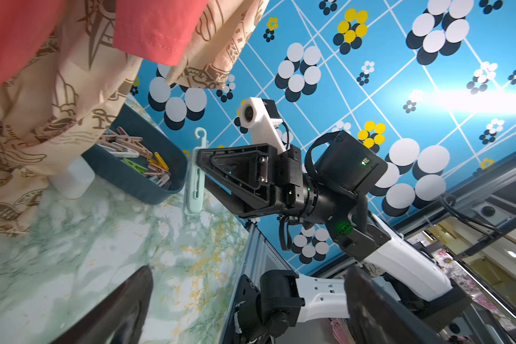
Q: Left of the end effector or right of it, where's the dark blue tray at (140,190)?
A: left
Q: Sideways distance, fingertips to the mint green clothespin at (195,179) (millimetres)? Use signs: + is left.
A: 50
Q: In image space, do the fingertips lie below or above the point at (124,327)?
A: Above.
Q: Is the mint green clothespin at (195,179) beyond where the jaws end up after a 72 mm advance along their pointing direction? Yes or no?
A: Yes.
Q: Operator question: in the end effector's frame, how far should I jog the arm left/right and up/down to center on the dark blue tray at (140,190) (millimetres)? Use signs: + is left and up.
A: [211, -133]
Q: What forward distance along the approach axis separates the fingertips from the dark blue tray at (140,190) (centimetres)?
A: 27.0
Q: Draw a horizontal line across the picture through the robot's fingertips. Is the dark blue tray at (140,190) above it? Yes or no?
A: Yes.
